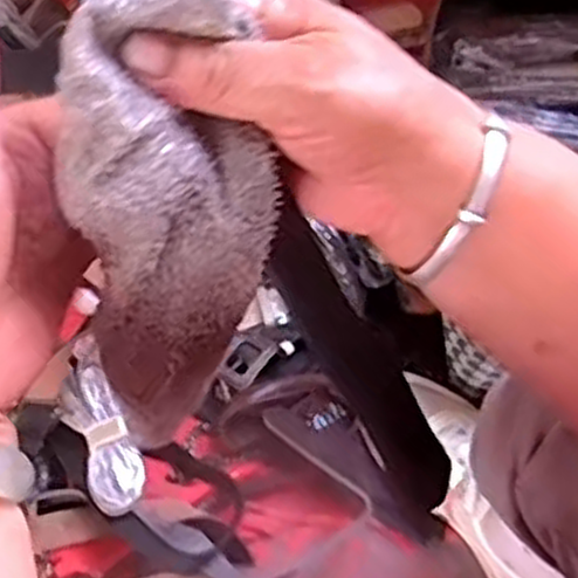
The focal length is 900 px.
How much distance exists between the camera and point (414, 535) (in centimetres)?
82.1

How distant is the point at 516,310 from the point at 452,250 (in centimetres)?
3.0

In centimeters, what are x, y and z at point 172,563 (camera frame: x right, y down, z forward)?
(-9.2, 21.0, 73.0)

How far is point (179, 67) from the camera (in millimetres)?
258

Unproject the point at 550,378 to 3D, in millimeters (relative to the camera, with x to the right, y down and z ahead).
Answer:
(88, 29, 320)

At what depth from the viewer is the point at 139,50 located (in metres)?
0.255

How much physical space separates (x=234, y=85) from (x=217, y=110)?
0.41 inches

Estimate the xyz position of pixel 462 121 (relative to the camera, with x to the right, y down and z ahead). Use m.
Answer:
(0.056, -0.054, 0.289)

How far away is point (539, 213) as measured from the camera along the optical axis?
0.292 metres

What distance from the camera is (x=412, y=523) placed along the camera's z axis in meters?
0.823

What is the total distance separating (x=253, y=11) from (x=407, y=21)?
79.1cm

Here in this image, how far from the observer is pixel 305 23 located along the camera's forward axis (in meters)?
0.269

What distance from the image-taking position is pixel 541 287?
30.0cm

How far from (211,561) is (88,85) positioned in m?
0.573

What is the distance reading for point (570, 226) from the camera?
294 mm

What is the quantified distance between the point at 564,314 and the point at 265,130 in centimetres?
11.5

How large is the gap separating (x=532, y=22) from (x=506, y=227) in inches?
26.01

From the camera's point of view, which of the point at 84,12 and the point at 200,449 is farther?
the point at 200,449

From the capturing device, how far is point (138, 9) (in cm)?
24.6
